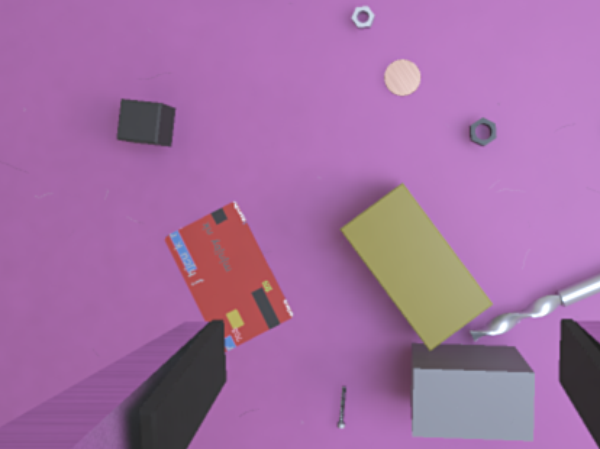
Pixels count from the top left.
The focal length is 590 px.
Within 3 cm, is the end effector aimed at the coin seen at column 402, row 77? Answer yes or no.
no
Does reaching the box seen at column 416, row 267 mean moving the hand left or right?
right
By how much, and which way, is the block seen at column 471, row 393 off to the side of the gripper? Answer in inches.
1.8 in to the right
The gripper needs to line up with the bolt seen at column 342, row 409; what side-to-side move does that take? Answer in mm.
31 mm to the left
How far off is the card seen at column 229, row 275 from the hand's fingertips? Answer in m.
0.297 m
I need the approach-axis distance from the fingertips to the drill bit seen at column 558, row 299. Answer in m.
0.256 m
